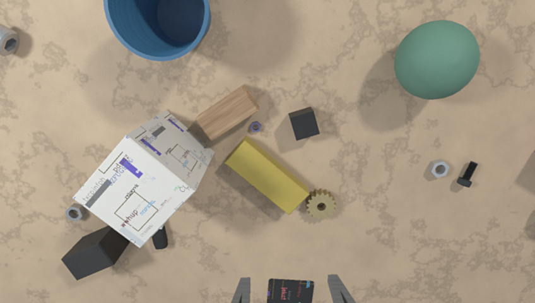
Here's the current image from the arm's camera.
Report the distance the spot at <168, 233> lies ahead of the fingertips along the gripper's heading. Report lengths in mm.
Measured along the approach axis, the fingertips are short of the spot at <168, 233> by 203 millimetres.
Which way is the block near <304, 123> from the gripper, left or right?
In this image, the block near <304, 123> sits on the gripper's right.
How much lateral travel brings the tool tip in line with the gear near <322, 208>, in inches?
To line the gripper up with the gear near <322, 208>, it needs to move 2 inches right.
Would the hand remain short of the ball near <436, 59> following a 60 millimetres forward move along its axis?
Yes
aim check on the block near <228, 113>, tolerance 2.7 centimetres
No
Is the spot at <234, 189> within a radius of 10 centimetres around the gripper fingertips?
No
